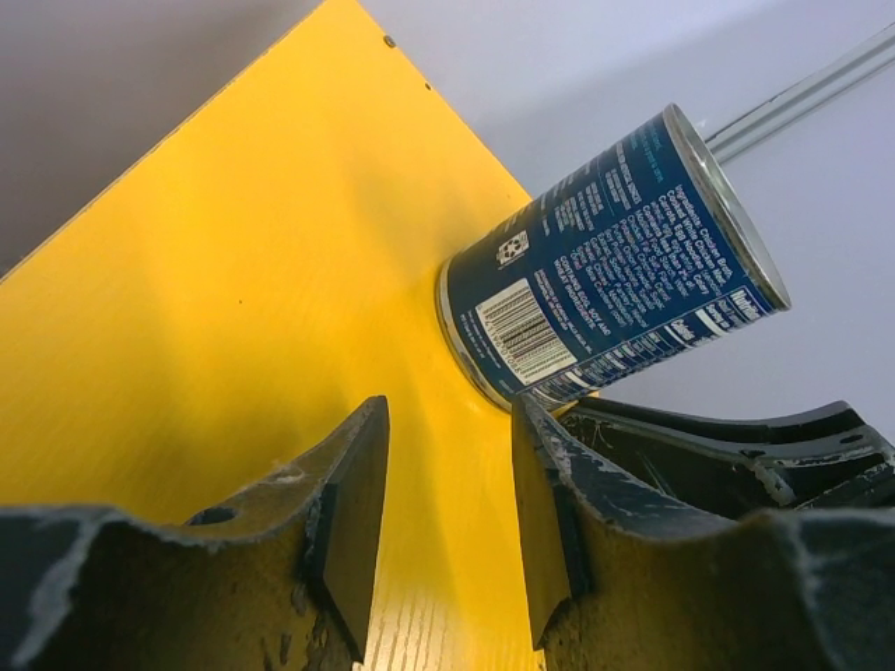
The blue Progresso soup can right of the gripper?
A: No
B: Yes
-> B
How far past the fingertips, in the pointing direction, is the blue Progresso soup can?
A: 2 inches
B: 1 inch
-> A
